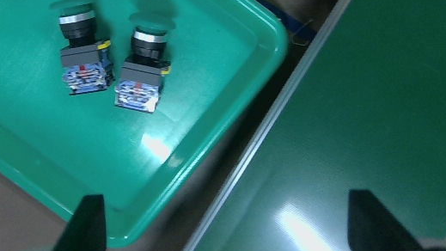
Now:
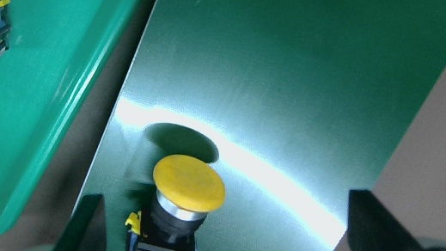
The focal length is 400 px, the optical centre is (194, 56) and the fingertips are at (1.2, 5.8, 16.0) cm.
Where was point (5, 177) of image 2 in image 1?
[132, 201]
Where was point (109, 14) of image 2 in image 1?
[241, 88]
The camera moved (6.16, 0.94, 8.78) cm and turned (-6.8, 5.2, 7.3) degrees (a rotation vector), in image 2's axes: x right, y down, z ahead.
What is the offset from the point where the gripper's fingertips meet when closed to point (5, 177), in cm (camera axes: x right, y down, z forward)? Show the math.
Same point in image 1: (132, 201)
Lens distortion: small
Corrected for the turn = (132, 201) rotated by (6.8, -5.2, -7.3) degrees = (113, 160)
Parallax in x = 113 - 5 = 108 px
Pixels from centre = 113 - 194 = -81 px
Depth = (focal length · move right - pixels from centre · move ahead) / parallax = (400 · 6.16 - (-81) · 8.78) / 108 = (2464 - (-711.18)) / 108 = 3175.18 / 108 = 29.4 cm
Right of the camera = (x - centre x) · depth / focal length = (5 - 194) · 29.4 / 400 = -13.9 cm
Down from the camera = (y - centre y) · depth / focal length = (177 - 56) · 29.4 / 400 = 8.9 cm
Offset = (right, down, depth) - fingertips = (-13.9, 8.9, 29.4) - (1.2, 5.8, 16.0) = (-15.1, 3.1, 13.4) cm
Is that point where the fingertips would close? no
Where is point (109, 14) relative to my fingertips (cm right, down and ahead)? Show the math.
Same point in image 1: (241, 88)
Lens distortion: small
Corrected for the turn = (241, 88) rotated by (6.8, -5.2, -7.3) degrees = (205, 37)
Parallax in x = 205 - 109 = 96 px
Pixels from centre = 205 - 194 = 11 px
Depth = (focal length · move right - pixels from centre · move ahead) / parallax = (400 · 6.16 - 11 · 8.78) / 96 = (2464 - 96.58) / 96 = 2367.42 / 96 = 24.7 cm
Right of the camera = (x - centre x) · depth / focal length = (109 - 194) · 24.7 / 400 = -5.2 cm
Down from the camera = (y - centre y) · depth / focal length = (14 - 56) · 24.7 / 400 = -2.6 cm
Offset = (right, down, depth) - fingertips = (-5.2, -2.6, 24.7) - (1.2, 5.8, 16.0) = (-6.4, -8.4, 8.7) cm
Is that point where the fingertips would close? no
